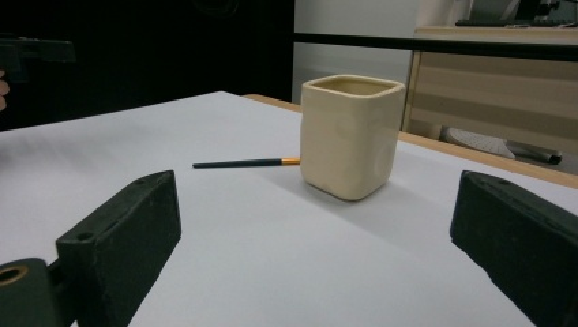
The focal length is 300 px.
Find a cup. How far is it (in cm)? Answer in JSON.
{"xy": [352, 105], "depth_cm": 24.5}
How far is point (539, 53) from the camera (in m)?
0.830
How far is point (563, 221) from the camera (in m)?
0.065
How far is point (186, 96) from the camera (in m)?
1.546
